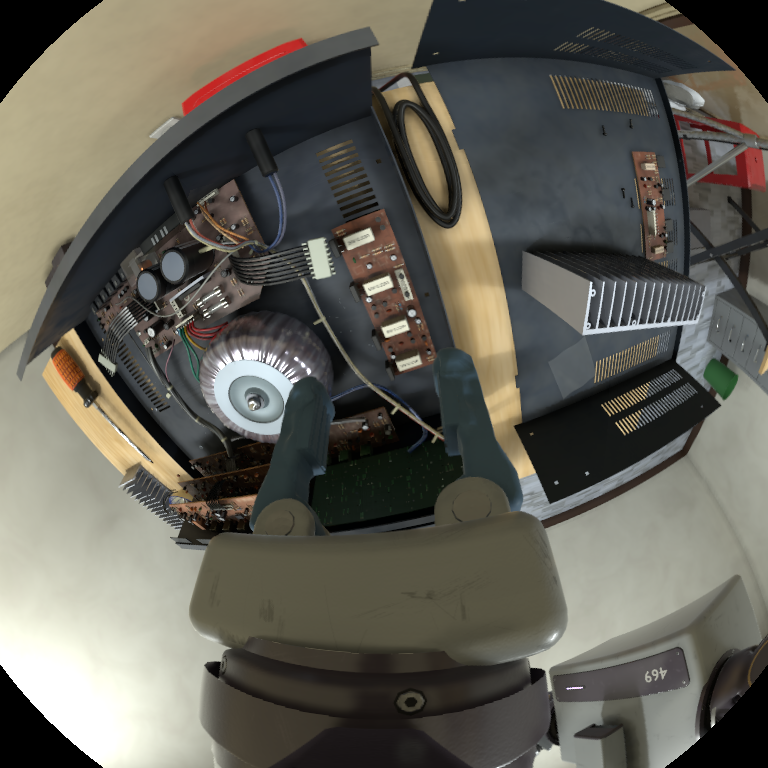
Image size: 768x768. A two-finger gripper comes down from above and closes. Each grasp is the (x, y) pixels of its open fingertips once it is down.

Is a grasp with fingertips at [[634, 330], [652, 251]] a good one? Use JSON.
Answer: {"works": true}

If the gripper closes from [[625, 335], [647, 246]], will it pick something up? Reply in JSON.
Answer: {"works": true}

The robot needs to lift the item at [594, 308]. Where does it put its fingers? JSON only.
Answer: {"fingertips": [[628, 332], [644, 248]]}

